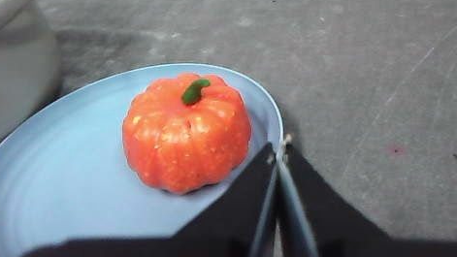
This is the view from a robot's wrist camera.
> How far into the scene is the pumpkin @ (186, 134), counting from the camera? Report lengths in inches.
Roughly 10.1 inches.
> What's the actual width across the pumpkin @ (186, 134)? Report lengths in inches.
Roughly 3.1 inches.
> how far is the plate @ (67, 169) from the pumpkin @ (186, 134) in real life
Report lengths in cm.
Roughly 11.8 centimetres.
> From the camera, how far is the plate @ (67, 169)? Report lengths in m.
Roughly 0.315 metres.
